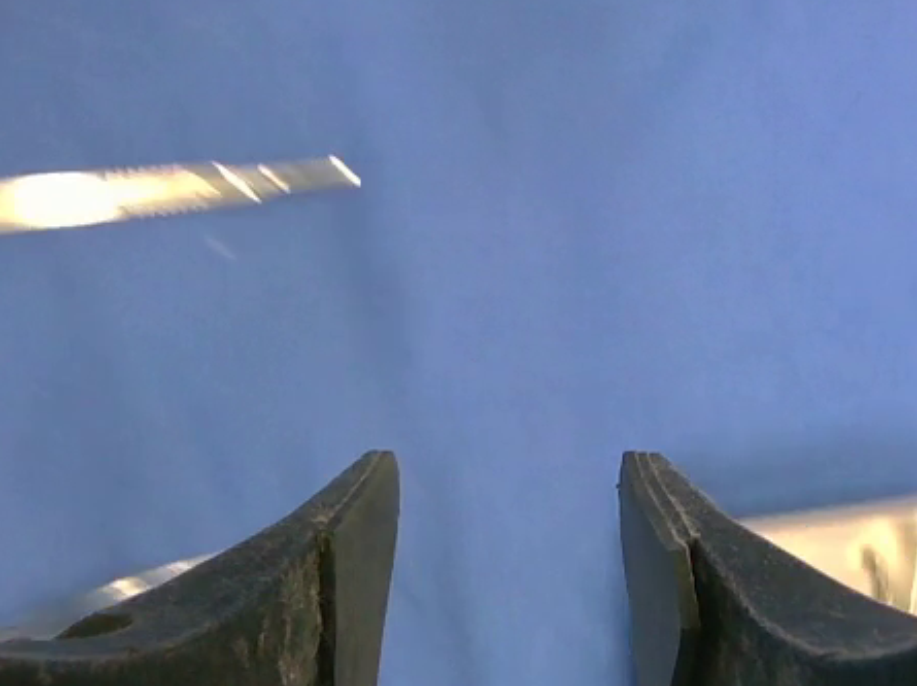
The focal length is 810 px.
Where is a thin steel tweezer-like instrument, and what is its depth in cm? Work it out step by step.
Location: (73, 198)
Endpoints: (117, 170), (122, 219)
Size in pixels = sqrt((122 - 117)**2 + (219 - 170)**2) = 49 px
True size ~ 1.4 cm
Distance from the camera = focal length * true size / size in pixels = 810 * 1.4 / 49 = 23.1 cm
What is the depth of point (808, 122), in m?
0.315
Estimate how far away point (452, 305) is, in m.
0.269
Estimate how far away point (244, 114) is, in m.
0.242
